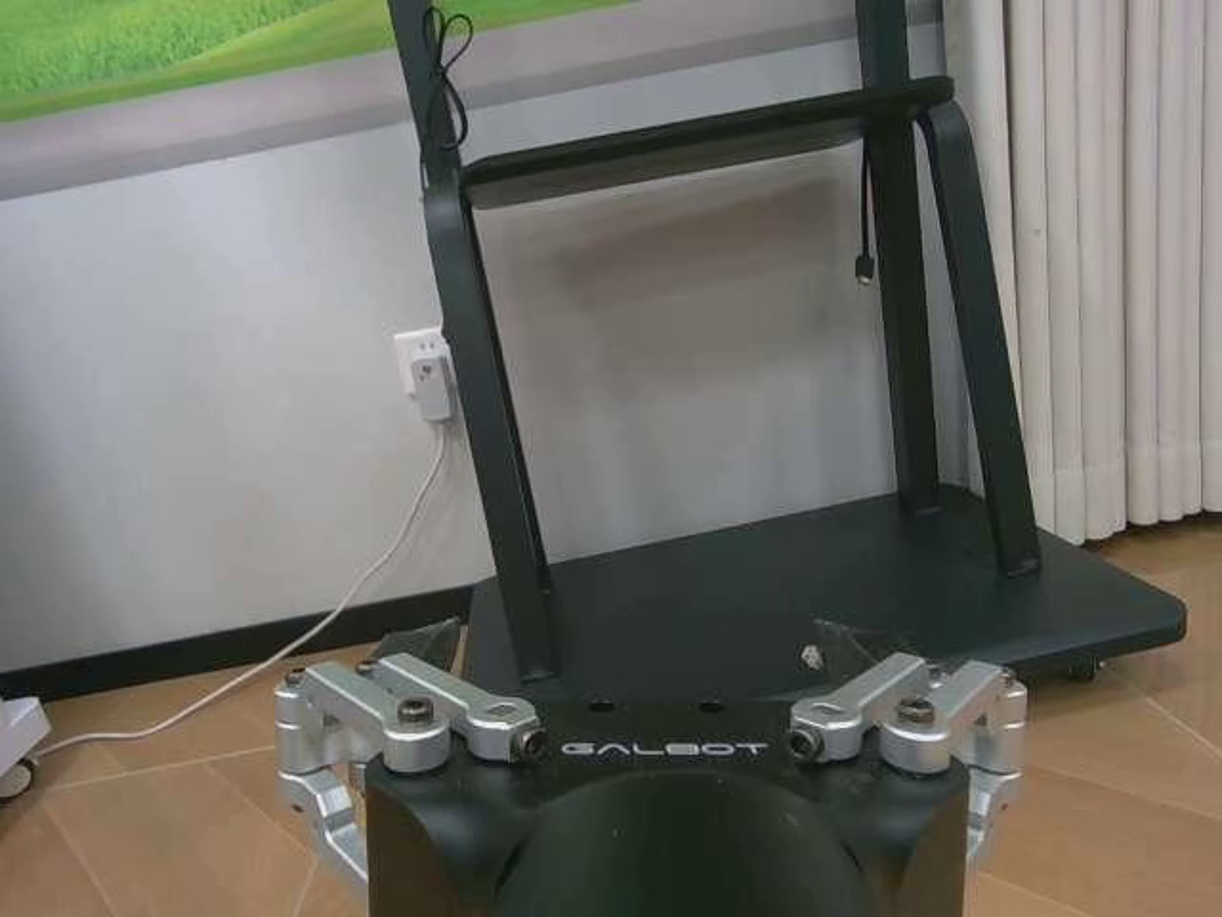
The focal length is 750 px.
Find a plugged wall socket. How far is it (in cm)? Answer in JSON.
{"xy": [422, 352], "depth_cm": 100.5}
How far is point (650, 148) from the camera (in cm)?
68.7
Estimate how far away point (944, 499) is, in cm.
100.6
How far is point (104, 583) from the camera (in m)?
1.076
